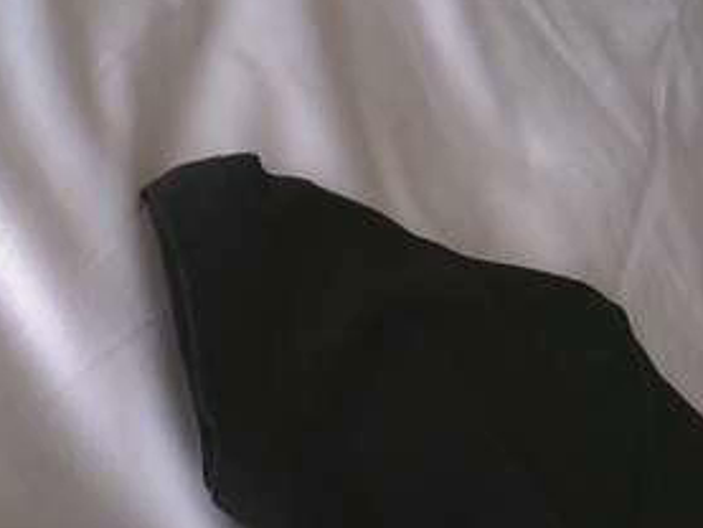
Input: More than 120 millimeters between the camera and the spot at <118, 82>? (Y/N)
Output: Y.
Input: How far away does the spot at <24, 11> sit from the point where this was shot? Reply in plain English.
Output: Its depth is about 240 millimeters.
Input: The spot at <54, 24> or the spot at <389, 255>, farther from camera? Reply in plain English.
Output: The spot at <389, 255> is further away.
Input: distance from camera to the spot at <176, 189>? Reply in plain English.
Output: Close to 241 millimeters.
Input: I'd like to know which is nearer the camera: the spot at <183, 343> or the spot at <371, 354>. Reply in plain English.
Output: It looks like the spot at <183, 343> is nearer.
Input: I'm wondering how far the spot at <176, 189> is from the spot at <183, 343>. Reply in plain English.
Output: 40 millimeters
